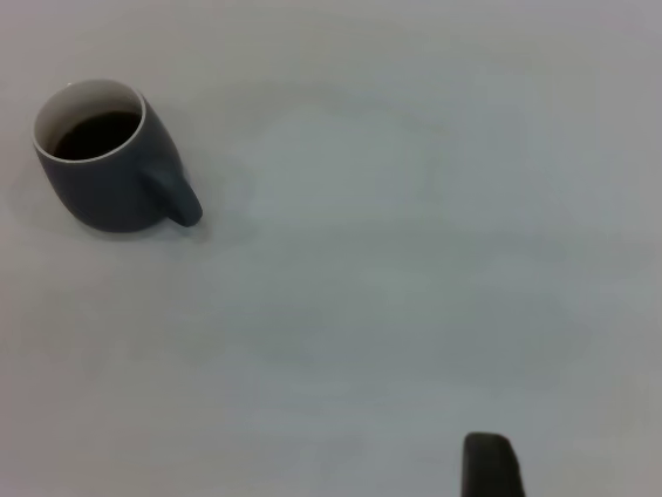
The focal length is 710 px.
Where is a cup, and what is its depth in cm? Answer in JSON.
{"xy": [110, 189], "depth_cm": 50.5}
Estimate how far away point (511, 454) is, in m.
0.465
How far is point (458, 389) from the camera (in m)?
0.490
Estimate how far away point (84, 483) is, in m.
0.462
